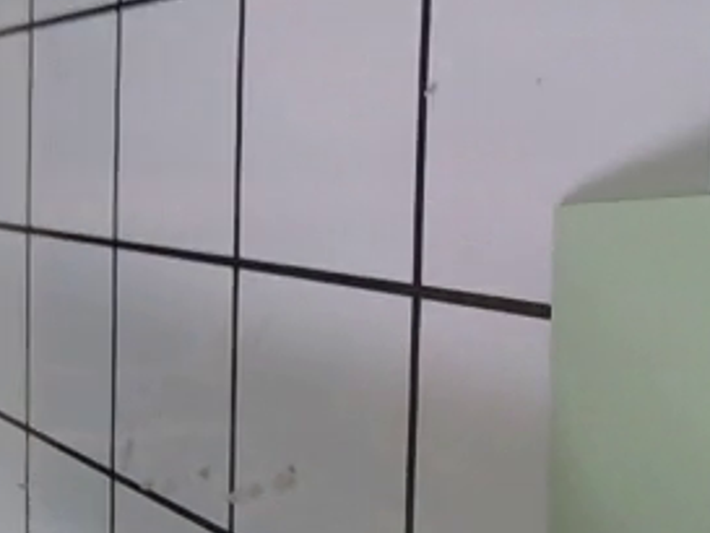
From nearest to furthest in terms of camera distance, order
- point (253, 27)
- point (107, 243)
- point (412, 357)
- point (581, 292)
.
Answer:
point (581, 292), point (412, 357), point (253, 27), point (107, 243)

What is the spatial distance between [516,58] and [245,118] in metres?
0.132

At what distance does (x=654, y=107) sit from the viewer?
225mm

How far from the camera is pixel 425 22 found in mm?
288

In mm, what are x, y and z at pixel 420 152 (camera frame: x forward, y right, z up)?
(292, 19, 32)

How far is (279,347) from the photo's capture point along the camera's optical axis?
35.4cm

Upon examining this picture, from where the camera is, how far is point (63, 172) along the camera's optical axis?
49.6 centimetres

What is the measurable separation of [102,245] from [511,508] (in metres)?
0.258

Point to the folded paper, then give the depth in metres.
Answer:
(703, 531), 0.218 metres

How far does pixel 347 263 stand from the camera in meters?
0.321

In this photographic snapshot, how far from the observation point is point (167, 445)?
0.420m

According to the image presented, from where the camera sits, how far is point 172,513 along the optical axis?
41.8cm

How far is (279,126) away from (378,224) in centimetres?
6.3

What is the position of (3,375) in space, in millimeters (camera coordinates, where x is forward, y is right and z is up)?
(567, -182, -57)

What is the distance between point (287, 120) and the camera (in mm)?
345

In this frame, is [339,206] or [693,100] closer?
[693,100]

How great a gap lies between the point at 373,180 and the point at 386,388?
2.44 inches

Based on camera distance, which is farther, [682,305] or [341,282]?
[341,282]
